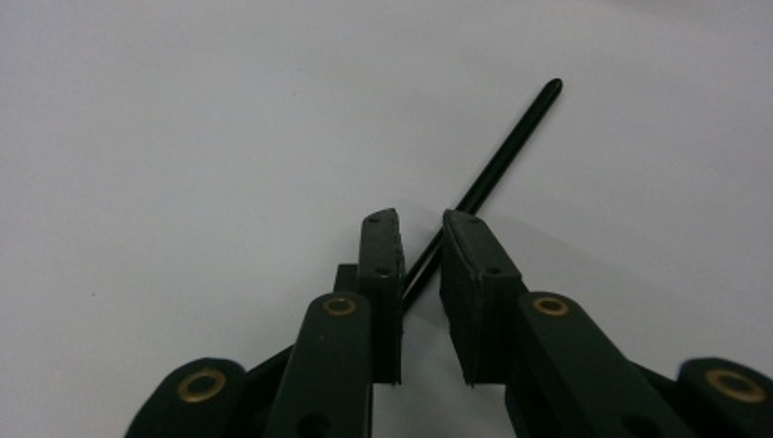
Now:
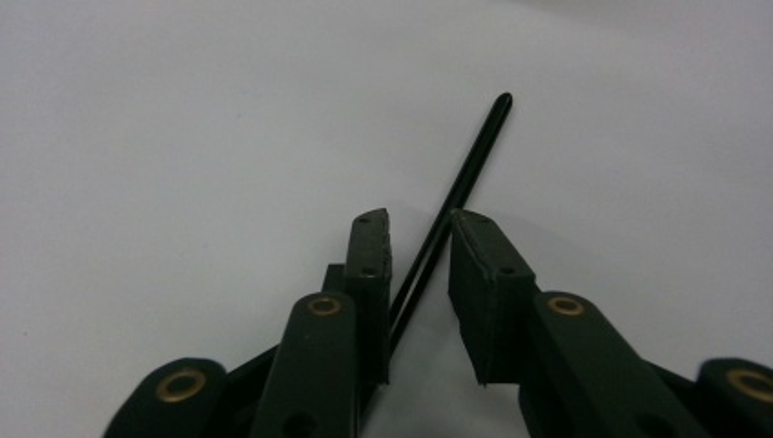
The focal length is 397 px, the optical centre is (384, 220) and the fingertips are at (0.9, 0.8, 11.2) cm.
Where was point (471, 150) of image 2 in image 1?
[503, 144]
